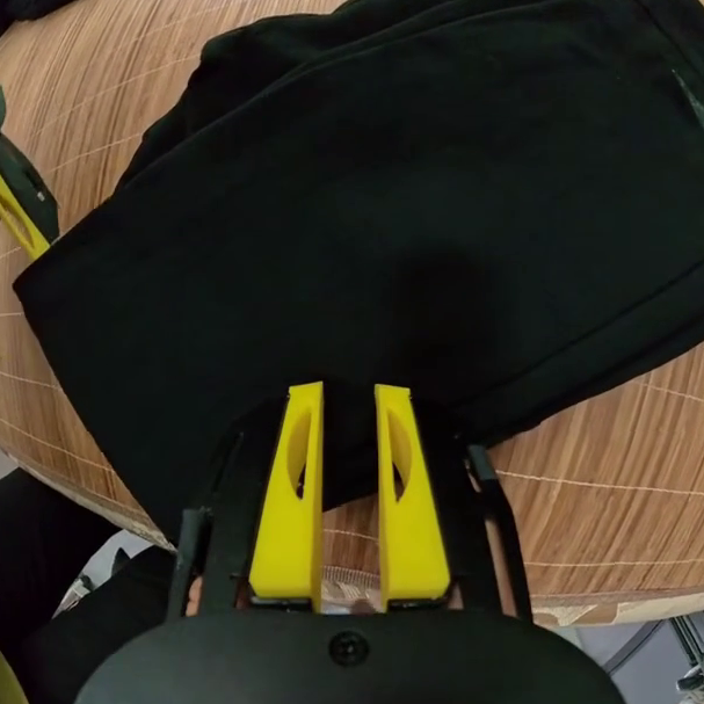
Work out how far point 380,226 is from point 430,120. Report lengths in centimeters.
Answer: About 6.4 cm, straight-line.
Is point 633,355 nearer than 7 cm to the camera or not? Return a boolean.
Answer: false
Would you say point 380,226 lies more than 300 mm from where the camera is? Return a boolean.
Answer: false
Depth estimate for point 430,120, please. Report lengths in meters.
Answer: It's 0.142 m away.
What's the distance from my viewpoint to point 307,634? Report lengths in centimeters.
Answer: 4.0 cm from the camera.
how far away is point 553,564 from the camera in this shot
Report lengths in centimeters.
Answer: Estimated at 17.5 cm.
